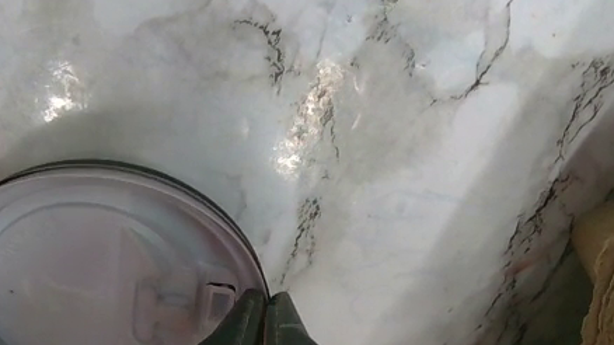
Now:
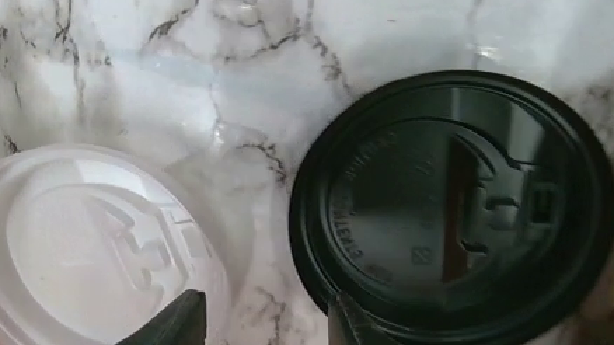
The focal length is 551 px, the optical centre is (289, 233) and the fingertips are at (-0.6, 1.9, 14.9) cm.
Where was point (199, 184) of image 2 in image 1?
[175, 56]
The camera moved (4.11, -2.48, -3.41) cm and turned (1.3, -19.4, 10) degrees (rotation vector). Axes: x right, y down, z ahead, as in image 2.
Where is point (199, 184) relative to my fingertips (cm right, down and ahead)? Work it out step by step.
Match in image 1: (175, 56)
Lens distortion: small
With the camera's turn undone = (175, 56) rotated by (-1.3, 19.4, -10) degrees = (336, 79)
Disparity in x = 336 - 199 = 137 px
Pixels from centre = 336 - 289 = 47 px
Depth = (focal length × move right - pixels from centre × move ahead) / disparity = (551 × 4.11 - 47 × (-3.41)) / 137 = (2264.61 - (-160.27)) / 137 = 2424.88 / 137 = 17.7 cm
Right of the camera = (x - centre x) × depth / focal length = (199 - 289) × 17.7 / 551 = -2.9 cm
Down from the camera = (y - centre y) × depth / focal length = (184 - 233) × 17.7 / 551 = -1.6 cm
Offset = (right, down, depth) - fingertips = (-2.9, -1.6, 17.7) - (-0.6, 1.9, 14.9) = (-2.3, -3.5, 2.8) cm
Between the fingers? no
